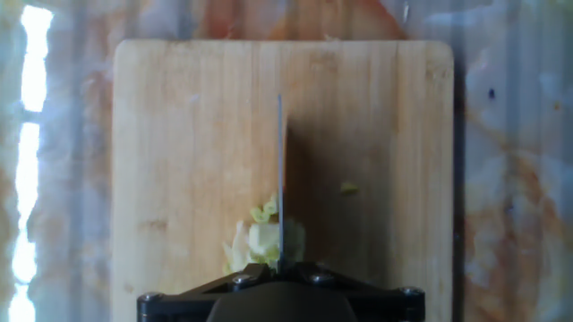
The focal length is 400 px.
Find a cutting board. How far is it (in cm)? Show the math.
Pixel: (364, 89)
Endpoints: (113, 181), (451, 181)
Span in the image = 451 − 113 = 338 px
Real span ≈ 23.4 cm
Depth = focal length × real span / span in the image = 400 × 23.4 / 338 = 27.7 cm
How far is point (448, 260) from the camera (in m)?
0.28
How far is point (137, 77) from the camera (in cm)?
28.4
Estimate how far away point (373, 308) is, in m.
0.12
